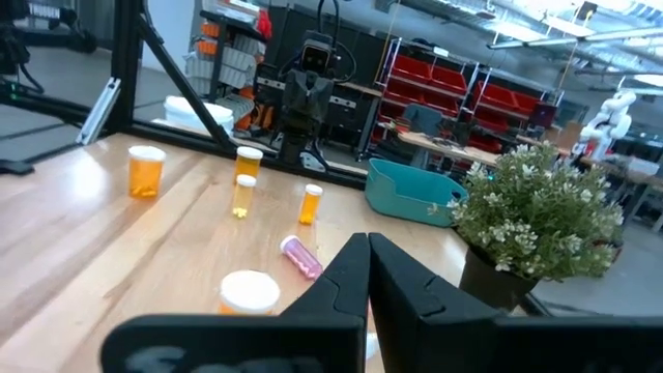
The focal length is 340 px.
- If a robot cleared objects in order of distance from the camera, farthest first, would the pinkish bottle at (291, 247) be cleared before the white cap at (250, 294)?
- Yes.
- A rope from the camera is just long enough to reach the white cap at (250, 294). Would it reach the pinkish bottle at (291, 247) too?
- No.
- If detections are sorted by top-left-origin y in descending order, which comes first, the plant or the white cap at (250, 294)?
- The white cap.
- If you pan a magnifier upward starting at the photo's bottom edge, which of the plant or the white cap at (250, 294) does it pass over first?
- The white cap.
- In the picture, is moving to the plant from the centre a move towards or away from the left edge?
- Away from.
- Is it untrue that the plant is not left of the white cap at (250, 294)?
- No.
